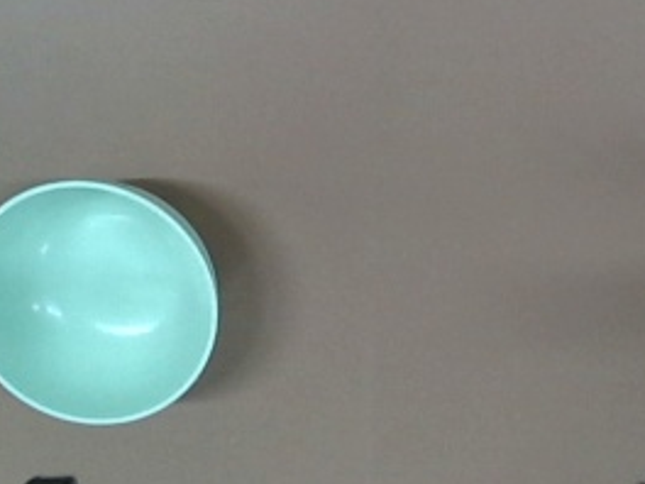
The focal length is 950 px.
Q: Next, the distance between the surface at (160, 221) and the surface at (614, 150). Answer in inches. A rough figure will do.
A: 10
Q: Next, the distance between the surface at (631, 262) and the surface at (25, 177). Answer in inches. A rough figure will do.
A: 14
Q: Next, the distance between the surface at (541, 172) and the surface at (497, 187). Answer in inches. A rough figure will do.
A: 1
Q: What's the distance to the surface at (541, 172) from the camera position in inches? A rough figure will do.
A: 20
Q: Find the depth of the surface at (160, 221). Answer in inches. A rough figure will do.
A: 21
Q: i need the depth for the surface at (497, 187)
Answer in inches. A rough figure will do.
A: 20
Q: I need to know if the surface at (25, 177) is closer than 10 inches to the camera. Answer yes or no.
A: no
